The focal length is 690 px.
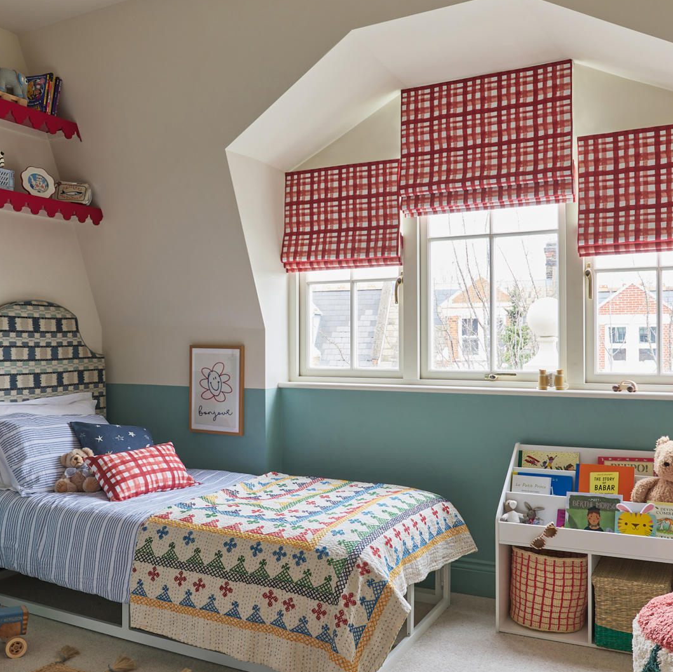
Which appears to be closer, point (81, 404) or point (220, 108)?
point (220, 108)

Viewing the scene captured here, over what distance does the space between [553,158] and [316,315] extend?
1441 mm

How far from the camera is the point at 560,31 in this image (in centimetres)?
273

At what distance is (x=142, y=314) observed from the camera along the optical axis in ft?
12.8

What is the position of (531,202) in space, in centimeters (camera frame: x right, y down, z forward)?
(87, -59, 310)

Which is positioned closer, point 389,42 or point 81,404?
point 389,42

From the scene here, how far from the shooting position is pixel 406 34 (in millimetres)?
2830

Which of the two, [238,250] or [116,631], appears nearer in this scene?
[116,631]

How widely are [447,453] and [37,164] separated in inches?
102

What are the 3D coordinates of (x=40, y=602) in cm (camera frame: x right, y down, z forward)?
(-134, 121, 304)

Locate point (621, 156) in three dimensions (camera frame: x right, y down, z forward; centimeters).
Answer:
(121, -76, 297)

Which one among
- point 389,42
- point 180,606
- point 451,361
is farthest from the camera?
point 451,361

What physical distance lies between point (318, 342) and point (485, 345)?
3.01 ft

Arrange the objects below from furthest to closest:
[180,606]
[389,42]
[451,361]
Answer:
1. [451,361]
2. [389,42]
3. [180,606]

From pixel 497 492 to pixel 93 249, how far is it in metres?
2.52

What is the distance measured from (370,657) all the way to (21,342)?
2384 millimetres

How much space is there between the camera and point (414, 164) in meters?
3.34

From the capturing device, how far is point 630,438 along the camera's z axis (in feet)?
9.62

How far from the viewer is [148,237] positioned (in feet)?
11.9

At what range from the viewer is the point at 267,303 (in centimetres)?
358

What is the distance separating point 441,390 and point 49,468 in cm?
186

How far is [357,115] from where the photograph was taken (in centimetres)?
350

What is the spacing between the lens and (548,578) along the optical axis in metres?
2.69
